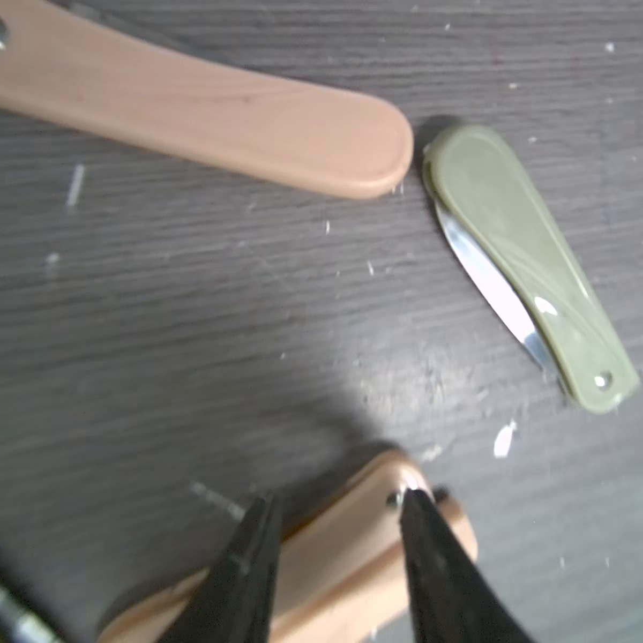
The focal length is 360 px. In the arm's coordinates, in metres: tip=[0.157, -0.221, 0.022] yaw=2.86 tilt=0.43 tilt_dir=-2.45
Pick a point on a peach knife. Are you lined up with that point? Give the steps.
Peach knife: at (330, 562)
Where the gripper would land: (327, 491)
Error right in the image ≈ -0.001 m
Error up in the image ≈ -0.016 m
Image right, in the arm's axes = (cos(yaw), sin(yaw)) = (cos(2.86), sin(2.86)) = (-0.961, 0.278)
Image up, in the arm's axes = (-sin(yaw), cos(yaw)) = (-0.278, -0.961)
Move = error right · image right + error up · image up = -0.001 · (-0.961, 0.278) + (-0.016) · (-0.278, -0.961) = (0.005, 0.015) m
Target = tip + move = (0.157, -0.221) + (0.005, 0.015) = (0.162, -0.206) m
Distance to move = √(0.005² + 0.015²) = 0.016 m
Lined up (within 0.02 m)? 0.016 < 0.02, so yes
